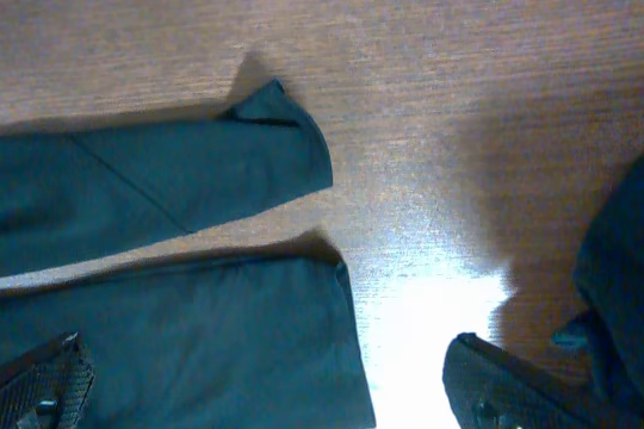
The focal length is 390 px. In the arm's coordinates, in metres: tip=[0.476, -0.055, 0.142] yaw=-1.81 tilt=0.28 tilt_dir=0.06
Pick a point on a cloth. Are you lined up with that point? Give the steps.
Cloth: at (16, 204)
Going straight down, the gripper lands at: (287, 231)
Gap right in the image ≈ -0.176 m
Gap up in the image ≈ 0.015 m
Image right, in the arm's axes = (cos(yaw), sin(yaw)) = (cos(-1.81), sin(-1.81)) = (-0.237, -0.972)
Image up, in the arm's axes = (-sin(yaw), cos(yaw)) = (0.972, -0.237)
Move = gap right × image right + gap up × image up = -0.176 × (-0.237, -0.972) + 0.015 × (0.972, -0.237) = (0.056, 0.168) m
Goal = tip + move = (0.476, -0.055) + (0.056, 0.168) = (0.532, 0.113) m
Length of the move = √(0.056² + 0.168²) = 0.177 m
Lined up (within 0.02 m)? 0.177 ≥ 0.02, so no
